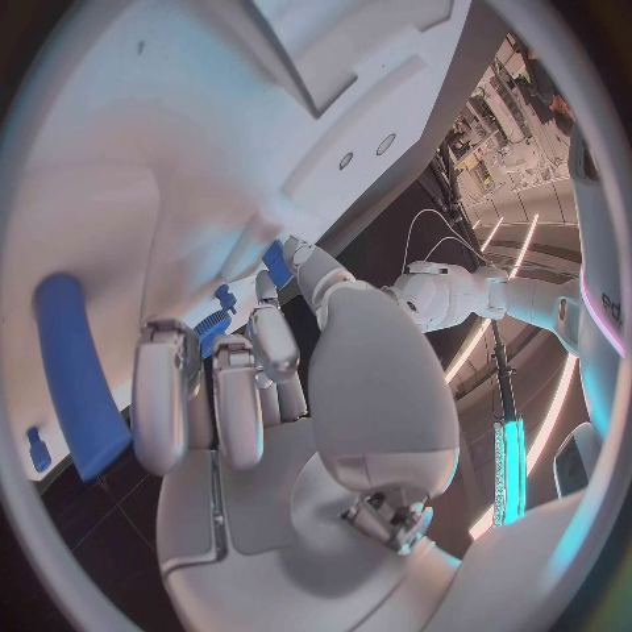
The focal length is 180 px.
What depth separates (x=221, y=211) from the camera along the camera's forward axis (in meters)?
0.075

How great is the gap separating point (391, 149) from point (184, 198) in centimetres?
17.9

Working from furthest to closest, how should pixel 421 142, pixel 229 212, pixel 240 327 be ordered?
pixel 240 327
pixel 421 142
pixel 229 212

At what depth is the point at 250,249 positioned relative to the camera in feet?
0.375

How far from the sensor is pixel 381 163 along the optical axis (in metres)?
0.154

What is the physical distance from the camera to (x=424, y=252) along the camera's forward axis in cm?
57.2

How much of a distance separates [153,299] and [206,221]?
0.047 m

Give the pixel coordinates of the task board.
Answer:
(157, 173)

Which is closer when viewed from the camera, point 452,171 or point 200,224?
point 200,224

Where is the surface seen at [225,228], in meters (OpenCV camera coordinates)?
(-0.047, -0.038, 0.087)

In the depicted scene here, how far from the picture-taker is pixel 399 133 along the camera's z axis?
0.371ft

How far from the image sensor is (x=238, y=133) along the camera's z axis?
49 millimetres

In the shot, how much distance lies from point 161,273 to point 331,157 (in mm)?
106

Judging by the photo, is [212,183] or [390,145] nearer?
[212,183]

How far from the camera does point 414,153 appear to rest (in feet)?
0.698

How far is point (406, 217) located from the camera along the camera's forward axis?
561 mm

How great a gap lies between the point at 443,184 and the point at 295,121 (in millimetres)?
739

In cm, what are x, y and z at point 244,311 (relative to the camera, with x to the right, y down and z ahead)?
(-10.4, -0.4, 26.5)
